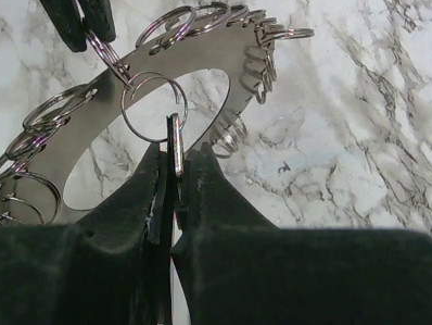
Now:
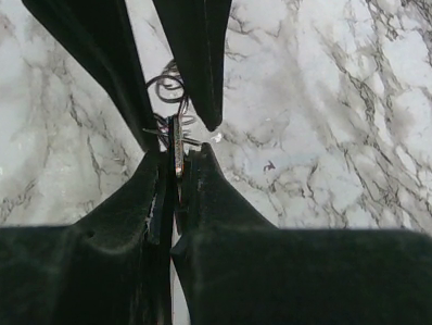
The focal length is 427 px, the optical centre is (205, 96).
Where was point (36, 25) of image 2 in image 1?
[34, 26]
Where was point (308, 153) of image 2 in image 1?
[326, 153]
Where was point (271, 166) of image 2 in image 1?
[287, 168]
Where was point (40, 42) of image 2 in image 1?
[38, 44]
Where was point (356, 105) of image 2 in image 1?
[375, 101]
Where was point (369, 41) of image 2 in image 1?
[386, 33]
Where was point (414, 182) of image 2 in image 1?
out of view
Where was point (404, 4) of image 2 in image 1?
out of view
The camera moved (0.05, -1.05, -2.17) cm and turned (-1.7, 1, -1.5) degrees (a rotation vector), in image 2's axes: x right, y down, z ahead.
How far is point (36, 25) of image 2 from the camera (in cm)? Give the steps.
In image 1: (34, 26)
Lens distortion: small
With the camera's turn undone = (34, 26) rotated by (1.7, -1, 1.5) degrees = (26, 8)
Shift in y = 8 - 25 = -17 px
Pixels from centre = 8 - 96 = -88 px
Depth = (focal length * move down - pixels from centre * move ahead) / shift = (427 * (-1.05) - (-88) * (-2.17)) / (-17) = (-448.35 - 190.96) / (-17) = -639.31 / (-17) = 37.6 cm
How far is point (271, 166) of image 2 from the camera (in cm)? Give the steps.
In image 1: (287, 168)
Lens distortion: small
With the camera's turn undone = (287, 168) rotated by (1.7, -1, 1.5) degrees = (277, 157)
Shift in y = 157 - 166 = -9 px, too small to triangulate
Depth ~ 32.9 cm
